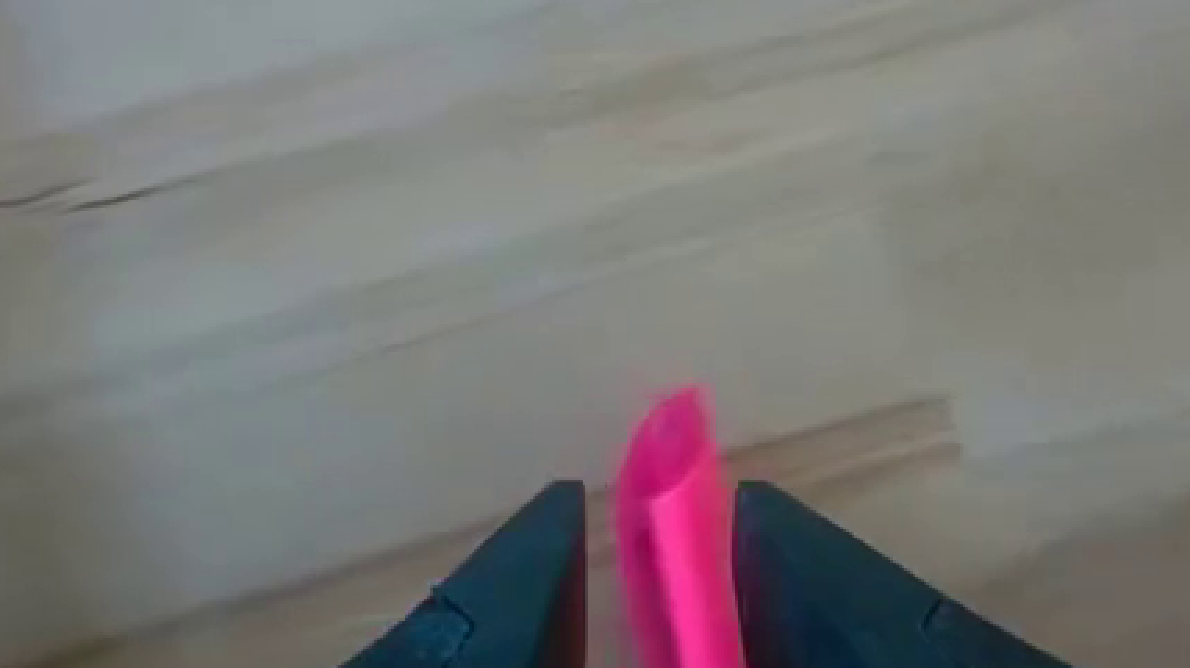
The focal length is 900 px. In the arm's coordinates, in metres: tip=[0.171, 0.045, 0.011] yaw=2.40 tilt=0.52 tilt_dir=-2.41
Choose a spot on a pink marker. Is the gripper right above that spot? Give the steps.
Pink marker: at (672, 494)
Going straight down, the gripper lands at: (656, 530)
Gap right in the picture ≈ 0.002 m
Gap up in the picture ≈ 0.005 m
Picture right, in the arm's axes = (cos(yaw), sin(yaw)) = (cos(2.40), sin(2.40)) = (-0.737, 0.675)
Picture up, in the arm's axes = (-sin(yaw), cos(yaw)) = (-0.675, -0.737)
Move = gap right * picture right + gap up * picture up = 0.002 * (-0.737, 0.675) + 0.005 * (-0.675, -0.737) = (-0.005, -0.002) m
Goal = tip + move = (0.171, 0.045) + (-0.005, -0.002) = (0.166, 0.043) m
Length of the move = sqrt((-0.005)^2 + (-0.002)^2) = 0.005 m
Lined up (within 0.02 m)? 0.005 < 0.02, so yes
